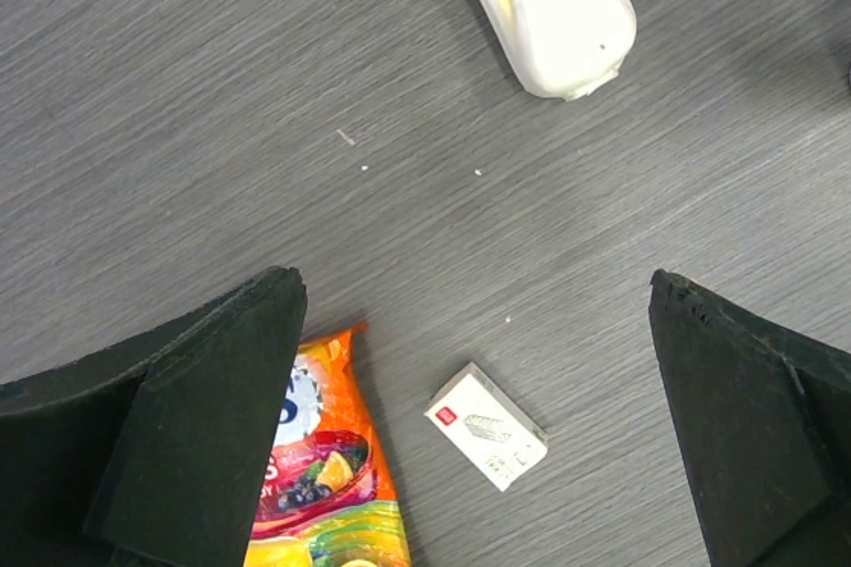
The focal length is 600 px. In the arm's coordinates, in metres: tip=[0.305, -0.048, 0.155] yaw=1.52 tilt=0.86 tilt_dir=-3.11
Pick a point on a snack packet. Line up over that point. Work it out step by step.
Snack packet: pixel (329, 518)
Where the gripper would land: (505, 243)
Offset right in the image ≈ -0.082 m
Offset up in the image ≈ -0.129 m
Image right, in the arm's axes = (cos(yaw), sin(yaw)) = (cos(1.52), sin(1.52)) = (0.051, 0.999)
Image up, in the arm's axes = (-sin(yaw), cos(yaw)) = (-0.999, 0.051)
Move = offset right · image right + offset up · image up = -0.082 · (0.051, 0.999) + (-0.129) · (-0.999, 0.051) = (0.125, -0.088) m
Goal = tip + move = (0.305, -0.048) + (0.125, -0.088) = (0.430, -0.136) m
Distance to move = √(0.125² + (-0.088)²) = 0.153 m
Lined up before moving (within 0.02 m)? 0.153 ≥ 0.02, so no
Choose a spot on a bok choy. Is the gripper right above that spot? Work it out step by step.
Bok choy: pixel (564, 20)
Where the gripper would land: (505, 243)
Offset right in the image ≈ 0.024 m
Offset up in the image ≈ 0.089 m
Image right, in the arm's axes = (cos(yaw), sin(yaw)) = (cos(1.52), sin(1.52)) = (0.051, 0.999)
Image up, in the arm's axes = (-sin(yaw), cos(yaw)) = (-0.999, 0.051)
Move = offset right · image right + offset up · image up = 0.024 · (0.051, 0.999) + 0.089 · (-0.999, 0.051) = (-0.088, 0.029) m
Goal = tip + move = (0.305, -0.048) + (-0.088, 0.029) = (0.217, -0.019) m
Distance to move = √((-0.088)² + 0.029²) = 0.093 m
Lined up (within 0.02 m)? 0.093 ≥ 0.02, so no
